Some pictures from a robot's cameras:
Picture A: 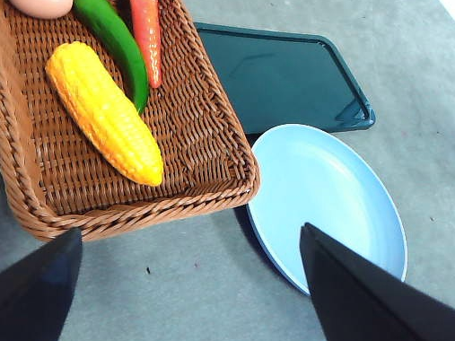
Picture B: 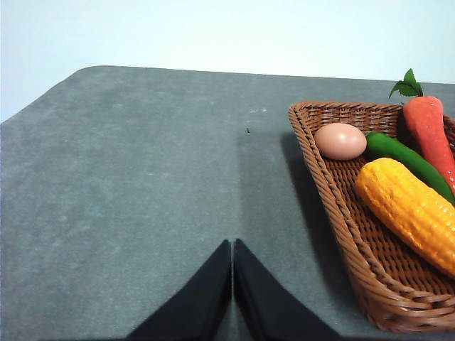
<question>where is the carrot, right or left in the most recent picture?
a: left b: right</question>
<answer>b</answer>
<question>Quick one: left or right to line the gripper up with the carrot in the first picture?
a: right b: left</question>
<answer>b</answer>
